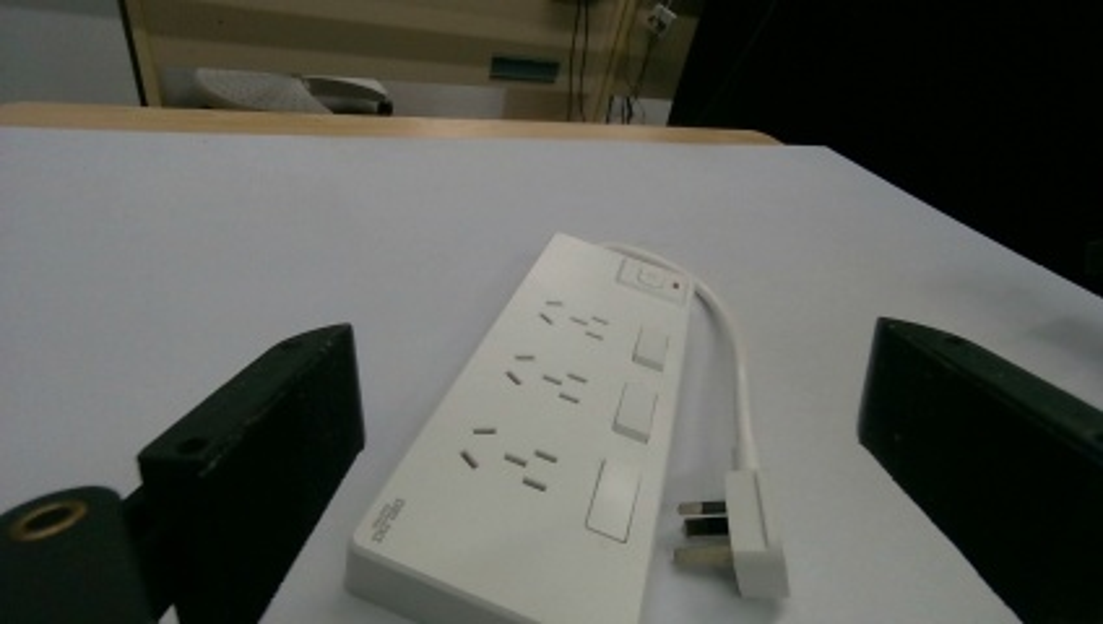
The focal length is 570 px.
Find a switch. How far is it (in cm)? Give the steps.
Pixel: (617, 477)
Opposite edges: (593, 494), (634, 505)
Apparent span = sqrt((634 - 593)**2 + (505 - 494)**2) = 42 px
Physical span ~ 1.4 cm
Depth = focal length * physical span / apparent span = 570 * 1.4 / 42 = 19.0 cm
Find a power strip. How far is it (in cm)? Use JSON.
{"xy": [503, 536], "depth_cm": 17.0}
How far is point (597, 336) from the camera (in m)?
0.258
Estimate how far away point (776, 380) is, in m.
0.303
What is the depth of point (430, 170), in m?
0.413
